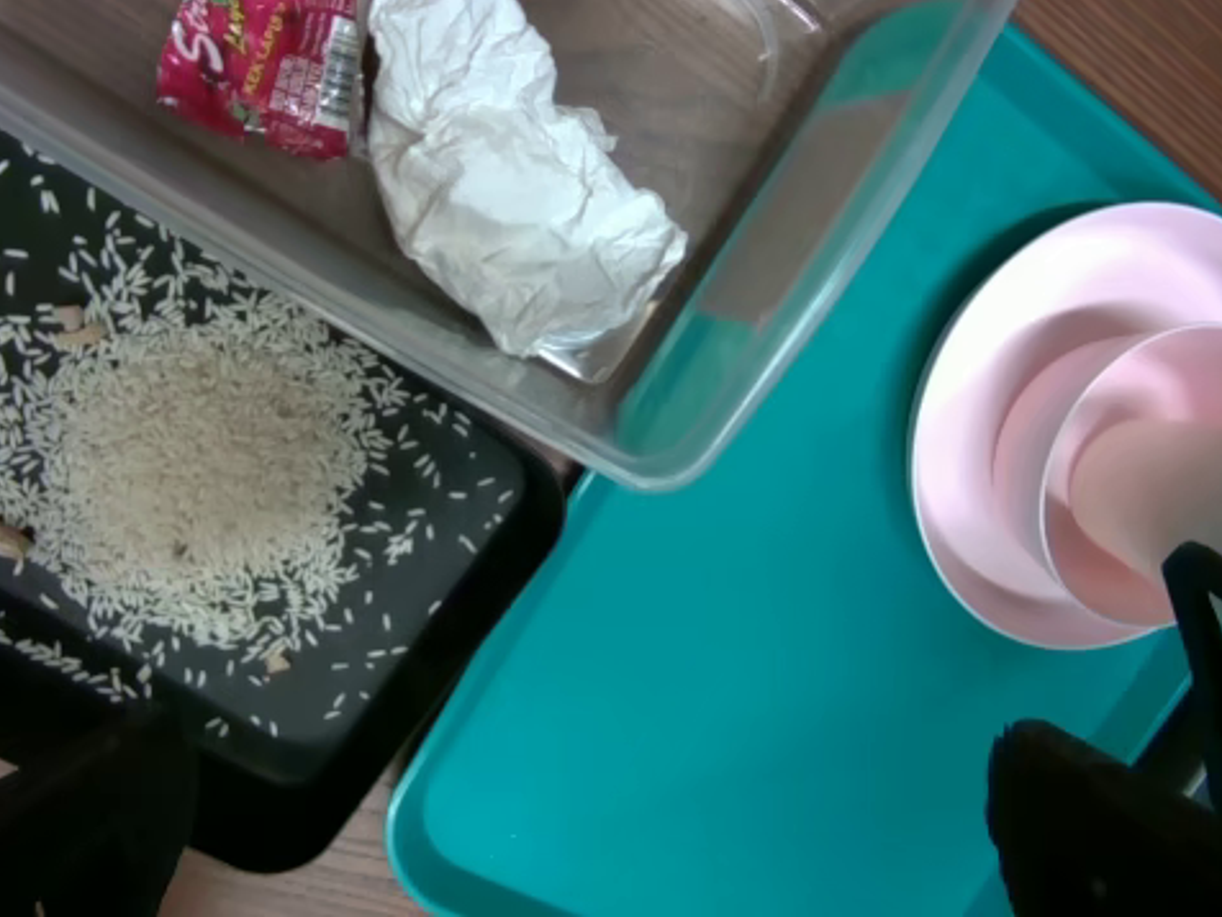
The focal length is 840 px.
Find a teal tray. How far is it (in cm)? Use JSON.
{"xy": [738, 697], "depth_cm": 35.9}
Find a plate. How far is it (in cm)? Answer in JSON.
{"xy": [1143, 265], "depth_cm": 32.9}
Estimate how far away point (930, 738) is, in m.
0.381
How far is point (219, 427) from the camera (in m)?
0.296
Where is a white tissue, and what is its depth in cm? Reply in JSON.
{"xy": [527, 227], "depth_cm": 25.5}
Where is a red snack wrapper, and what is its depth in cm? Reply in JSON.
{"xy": [260, 60], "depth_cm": 25.7}
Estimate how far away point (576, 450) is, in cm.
22.4
